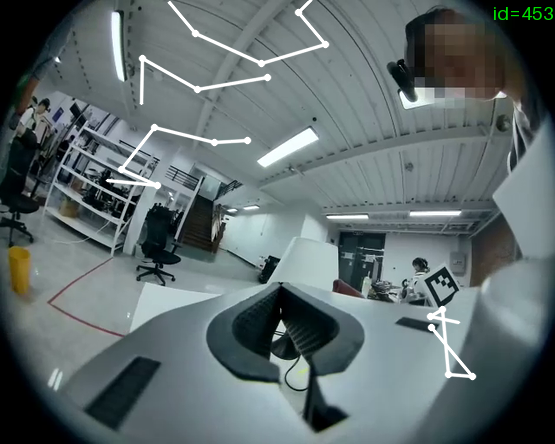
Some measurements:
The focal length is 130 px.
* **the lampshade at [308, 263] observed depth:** 32 centimetres.
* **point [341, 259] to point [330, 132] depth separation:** 299 centimetres.
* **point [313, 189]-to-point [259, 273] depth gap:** 55 centimetres.
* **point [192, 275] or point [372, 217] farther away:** Point [372, 217].
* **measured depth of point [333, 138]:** 174 centimetres.
